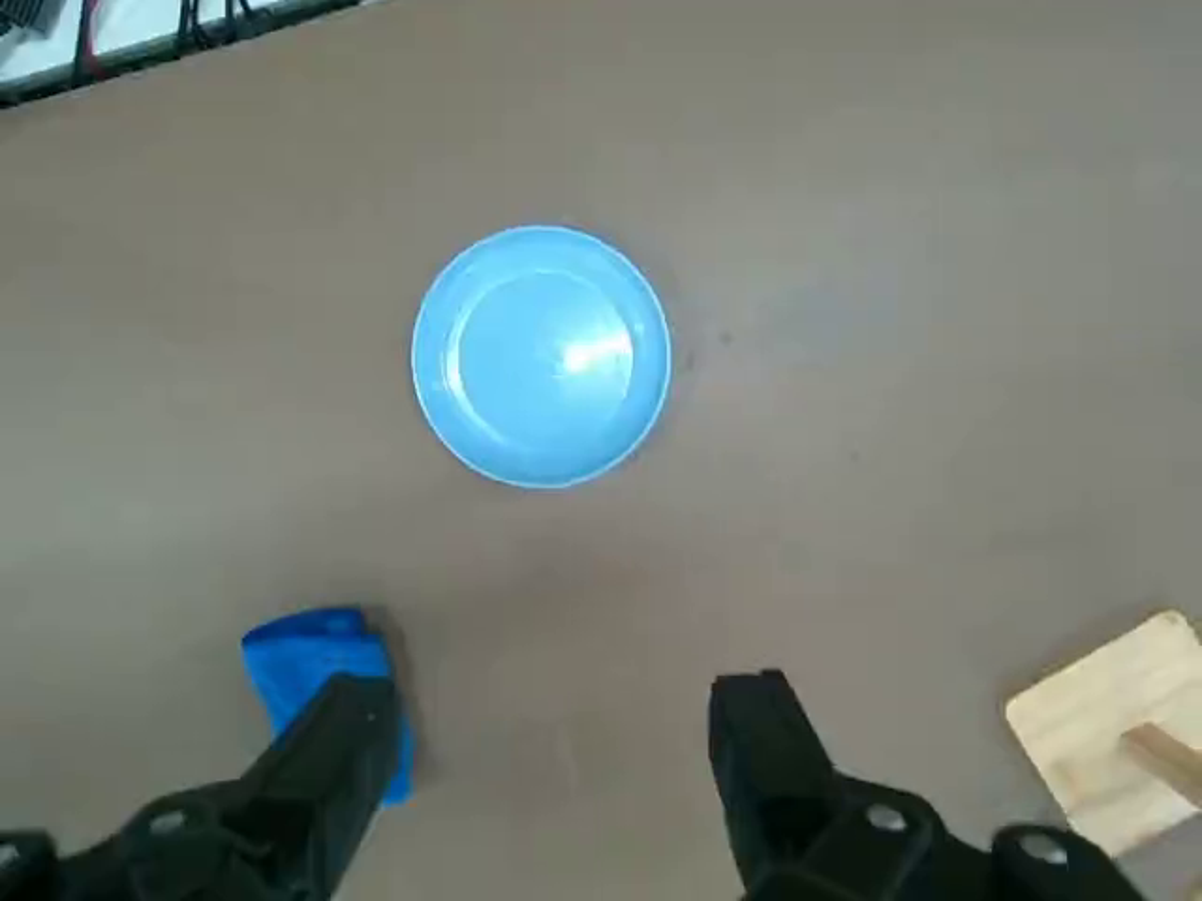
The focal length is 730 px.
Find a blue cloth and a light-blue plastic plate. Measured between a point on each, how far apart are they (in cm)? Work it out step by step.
Blue cloth: pixel (293, 652), depth ~ 55.2 cm
Light-blue plastic plate: pixel (539, 333), depth ~ 56.6 cm
Offset in the image plane ~ 30.9 cm
Depth offset = 56.6 - 55.2 = 1.4 cm
Distance = sqrt(offset in the image plane**2 + depth offset**2) = sqrt(30.9**2 + 1.4**2) = 30.9 cm
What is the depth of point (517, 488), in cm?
58.4
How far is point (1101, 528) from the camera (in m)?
0.575
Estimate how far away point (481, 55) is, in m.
0.554
